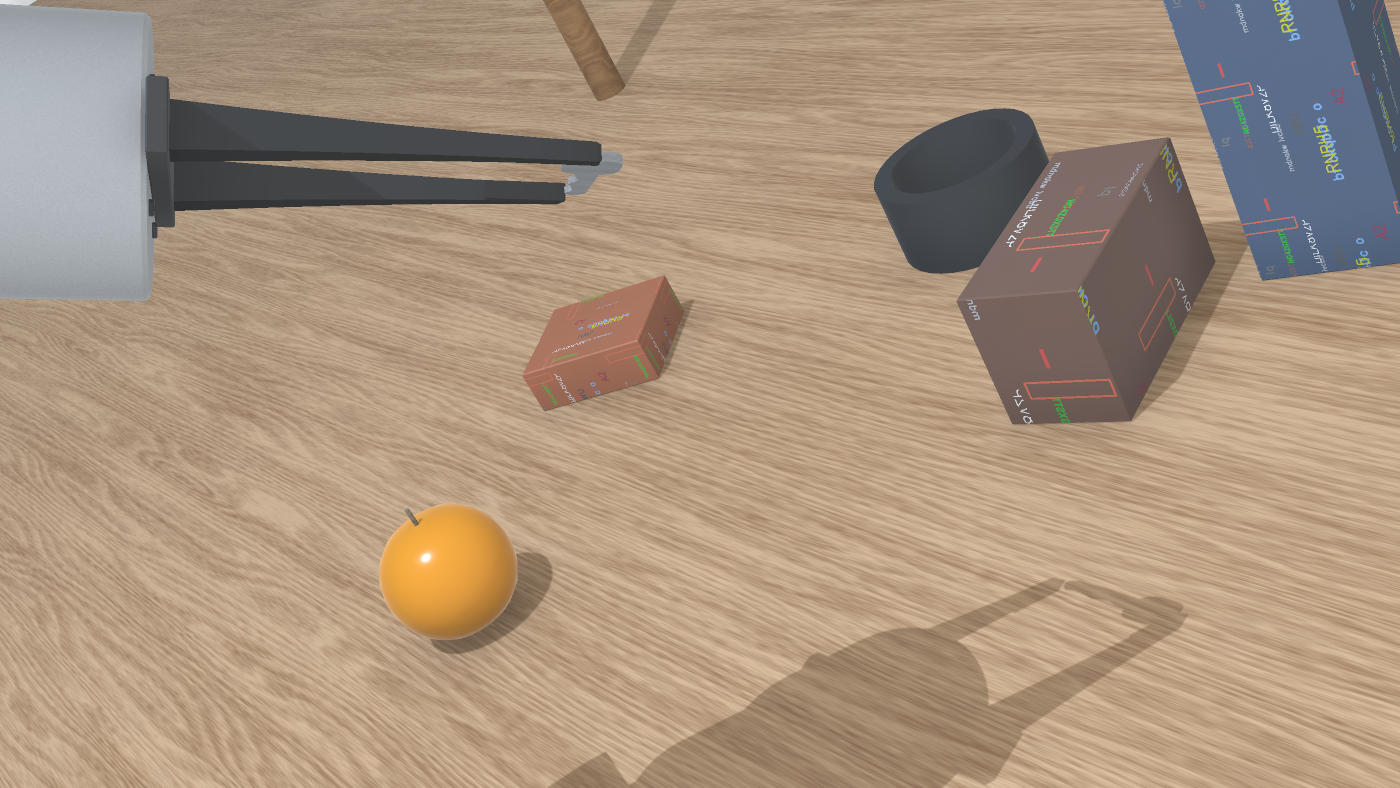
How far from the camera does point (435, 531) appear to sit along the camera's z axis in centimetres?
88.5

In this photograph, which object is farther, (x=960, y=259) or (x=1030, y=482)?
(x=960, y=259)

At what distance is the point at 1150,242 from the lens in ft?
2.716

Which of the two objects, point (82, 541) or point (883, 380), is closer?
point (883, 380)

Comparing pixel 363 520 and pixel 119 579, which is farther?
pixel 119 579

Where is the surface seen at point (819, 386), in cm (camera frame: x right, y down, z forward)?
(6.5, -0.4, 96.0)

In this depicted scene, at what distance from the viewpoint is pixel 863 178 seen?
1149 mm

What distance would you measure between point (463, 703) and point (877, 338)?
0.989ft

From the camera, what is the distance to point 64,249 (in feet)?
1.608

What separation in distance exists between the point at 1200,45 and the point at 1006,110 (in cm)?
23.8

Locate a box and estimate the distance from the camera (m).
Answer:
[604, 344], 1.053 m

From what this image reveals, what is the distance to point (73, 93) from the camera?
18.91 inches

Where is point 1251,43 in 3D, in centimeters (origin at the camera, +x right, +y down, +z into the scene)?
(24.3, -15.4, 77.4)

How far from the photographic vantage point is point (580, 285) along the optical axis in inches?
47.86

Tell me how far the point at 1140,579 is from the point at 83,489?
88.5cm

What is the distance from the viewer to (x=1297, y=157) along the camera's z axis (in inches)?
31.51

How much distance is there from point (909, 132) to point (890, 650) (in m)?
0.511

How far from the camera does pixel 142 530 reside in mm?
1214
